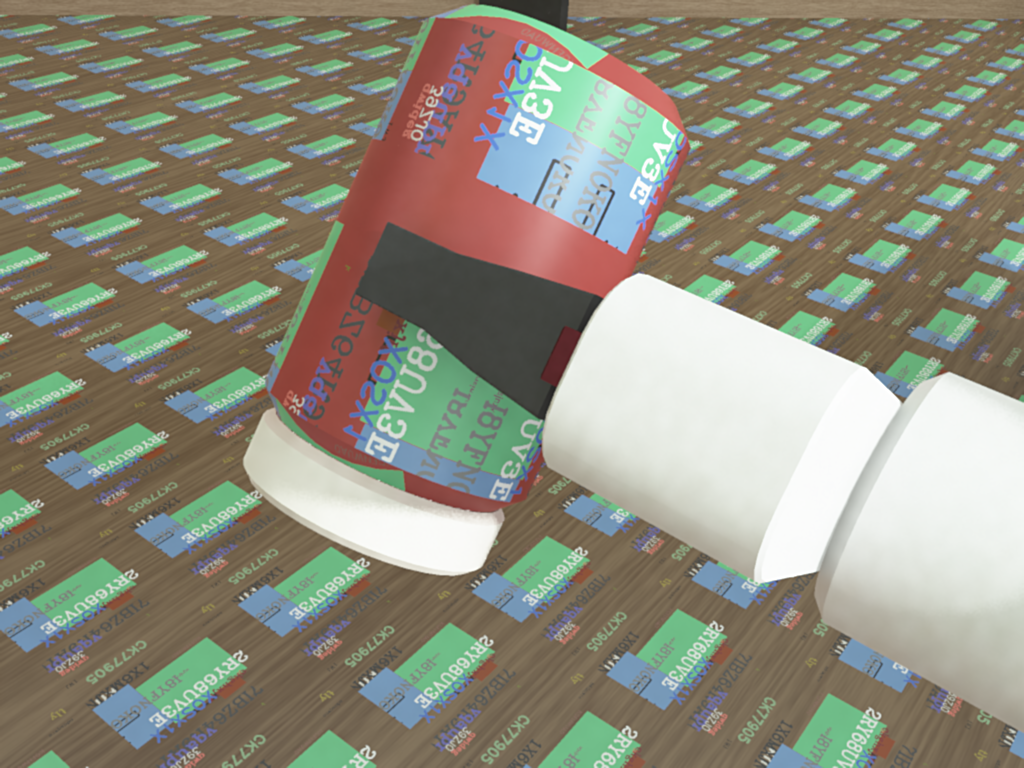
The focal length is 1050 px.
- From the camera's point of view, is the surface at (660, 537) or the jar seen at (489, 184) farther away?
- The surface at (660, 537), it's more distant.
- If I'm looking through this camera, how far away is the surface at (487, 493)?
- Close to 21.5cm.
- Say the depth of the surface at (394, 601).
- It's roughly 117.6cm from the lens.
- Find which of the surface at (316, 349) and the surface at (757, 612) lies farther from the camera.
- The surface at (757, 612) is the more distant one.
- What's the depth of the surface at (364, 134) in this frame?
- Its depth is about 230.5cm.
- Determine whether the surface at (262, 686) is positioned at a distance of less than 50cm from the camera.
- no
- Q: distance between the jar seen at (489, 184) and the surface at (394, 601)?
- 102.3cm or so.
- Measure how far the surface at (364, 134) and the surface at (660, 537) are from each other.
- ~135.3cm
